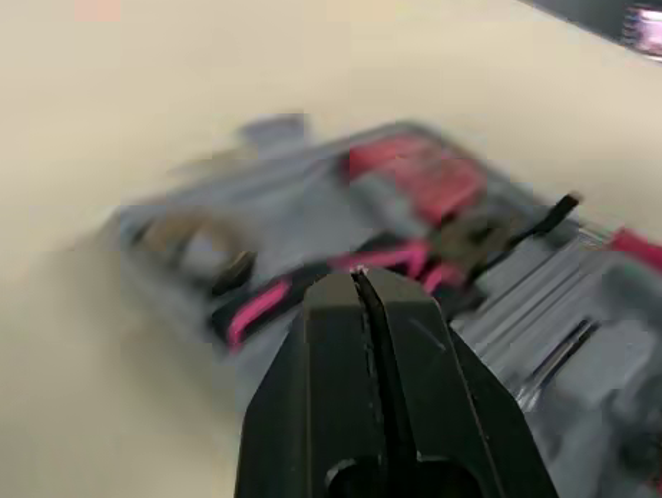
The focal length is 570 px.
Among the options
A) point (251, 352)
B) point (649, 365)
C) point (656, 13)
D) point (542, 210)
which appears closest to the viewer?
point (251, 352)

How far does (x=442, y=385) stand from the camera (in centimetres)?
6.7

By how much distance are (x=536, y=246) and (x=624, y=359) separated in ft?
0.206

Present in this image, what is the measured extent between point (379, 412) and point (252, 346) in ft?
0.404

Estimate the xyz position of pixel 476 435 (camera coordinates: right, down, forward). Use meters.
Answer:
(0.016, 0.020, 0.062)

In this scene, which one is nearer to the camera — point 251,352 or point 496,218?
point 251,352

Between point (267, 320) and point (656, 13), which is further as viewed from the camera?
point (656, 13)

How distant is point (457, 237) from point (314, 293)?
0.181m

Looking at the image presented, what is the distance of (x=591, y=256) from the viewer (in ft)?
0.891

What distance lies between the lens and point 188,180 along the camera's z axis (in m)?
0.261

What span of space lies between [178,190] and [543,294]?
6.22 inches

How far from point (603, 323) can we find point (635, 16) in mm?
776

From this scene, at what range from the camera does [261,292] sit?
19.4cm

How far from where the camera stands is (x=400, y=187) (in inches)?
10.67

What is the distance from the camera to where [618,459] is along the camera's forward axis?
192mm

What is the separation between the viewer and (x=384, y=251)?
229mm

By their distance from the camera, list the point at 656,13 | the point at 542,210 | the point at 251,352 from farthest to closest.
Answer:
the point at 656,13 → the point at 542,210 → the point at 251,352

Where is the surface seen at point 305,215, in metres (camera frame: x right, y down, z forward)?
(-0.010, -0.014, 0.246)

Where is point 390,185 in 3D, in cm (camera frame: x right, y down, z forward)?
(2.9, -3.0, 27.1)

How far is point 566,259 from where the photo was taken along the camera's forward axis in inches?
10.37

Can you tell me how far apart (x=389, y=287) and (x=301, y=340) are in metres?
0.017

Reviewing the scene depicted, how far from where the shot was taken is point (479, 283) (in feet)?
0.766

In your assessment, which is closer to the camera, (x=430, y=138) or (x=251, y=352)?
(x=251, y=352)
